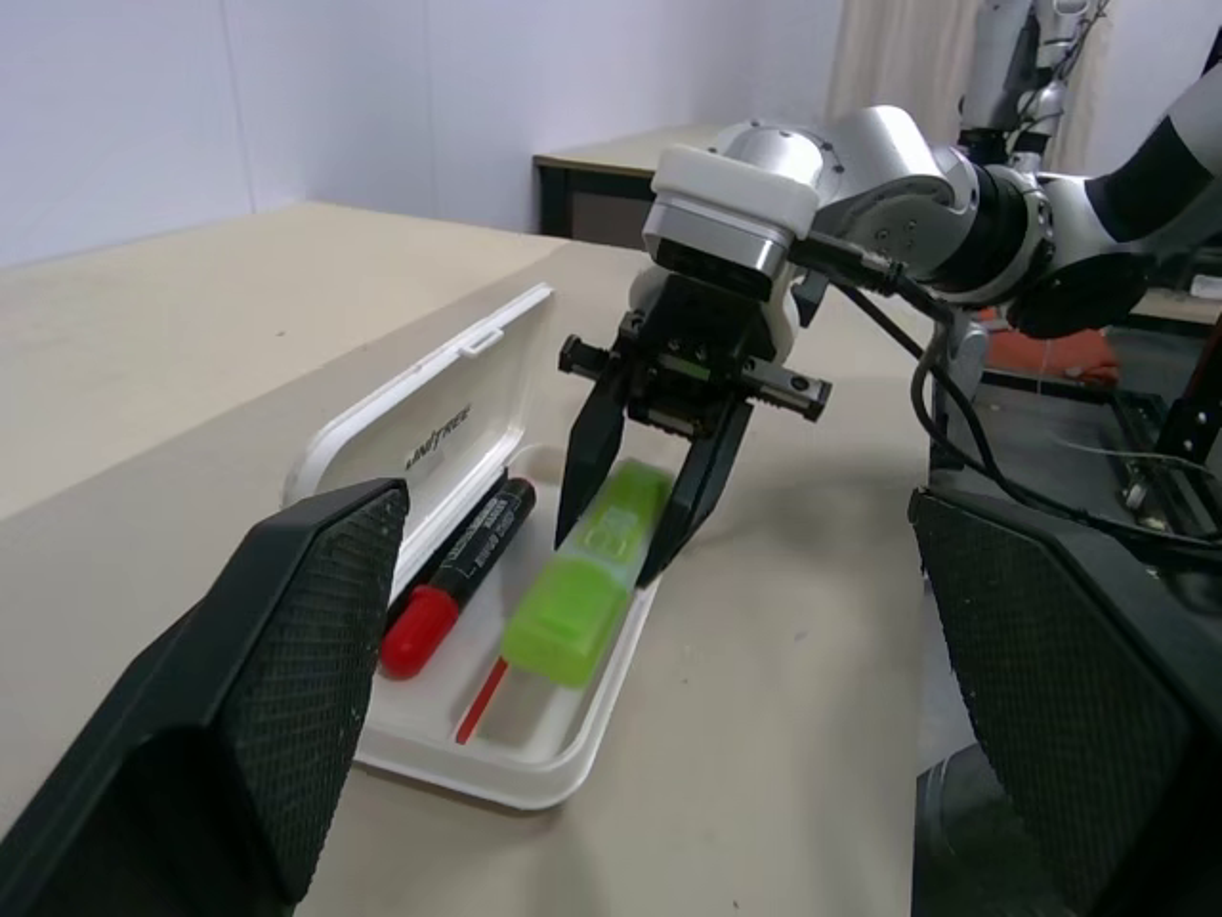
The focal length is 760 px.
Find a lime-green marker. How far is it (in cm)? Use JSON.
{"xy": [558, 635], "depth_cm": 21.4}
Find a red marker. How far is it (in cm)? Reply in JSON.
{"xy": [434, 602], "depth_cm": 26.7}
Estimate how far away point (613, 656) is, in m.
0.259
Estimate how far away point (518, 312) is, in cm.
25.2
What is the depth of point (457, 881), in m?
0.193
